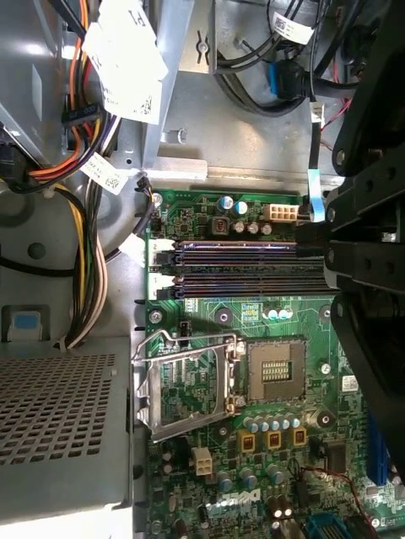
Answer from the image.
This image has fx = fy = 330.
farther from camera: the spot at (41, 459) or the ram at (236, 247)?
The ram at (236, 247)
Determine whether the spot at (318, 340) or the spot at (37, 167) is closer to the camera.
The spot at (37, 167)
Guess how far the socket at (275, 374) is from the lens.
Approximately 22.4 centimeters
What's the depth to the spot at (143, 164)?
Approximately 19.6 centimeters
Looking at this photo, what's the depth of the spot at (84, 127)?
Approximately 18.2 centimeters
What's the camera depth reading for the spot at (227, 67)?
Approximately 20.4 centimeters
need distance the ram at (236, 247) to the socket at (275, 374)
Approximately 9.1 centimeters
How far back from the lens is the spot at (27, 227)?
Approximately 19.8 centimeters
